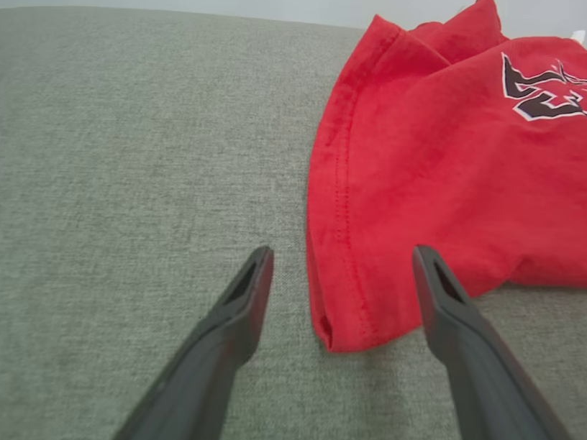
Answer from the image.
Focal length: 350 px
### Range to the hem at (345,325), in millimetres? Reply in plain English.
Approximately 116mm.

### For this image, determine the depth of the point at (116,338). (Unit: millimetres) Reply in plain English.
That's 119mm.

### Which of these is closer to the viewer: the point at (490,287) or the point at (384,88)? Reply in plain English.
The nearer one is the point at (490,287).

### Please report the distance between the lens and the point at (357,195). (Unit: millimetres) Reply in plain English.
Approximately 150mm.

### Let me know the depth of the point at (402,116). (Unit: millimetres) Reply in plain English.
176mm or so.

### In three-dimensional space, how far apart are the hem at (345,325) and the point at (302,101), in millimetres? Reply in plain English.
It comes to 140mm.

